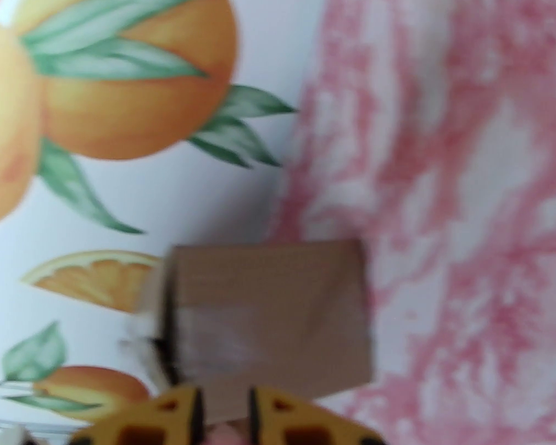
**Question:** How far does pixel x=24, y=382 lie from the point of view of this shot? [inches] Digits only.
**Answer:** 22.6

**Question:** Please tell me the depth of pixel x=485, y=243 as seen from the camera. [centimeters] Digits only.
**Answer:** 20.6

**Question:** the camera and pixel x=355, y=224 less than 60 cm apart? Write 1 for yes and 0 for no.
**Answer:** 1

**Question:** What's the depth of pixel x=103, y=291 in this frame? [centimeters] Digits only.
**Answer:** 51.4

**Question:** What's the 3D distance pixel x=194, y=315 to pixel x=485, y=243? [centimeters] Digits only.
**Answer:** 20.3

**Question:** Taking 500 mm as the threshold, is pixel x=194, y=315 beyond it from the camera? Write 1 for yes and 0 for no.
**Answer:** 0

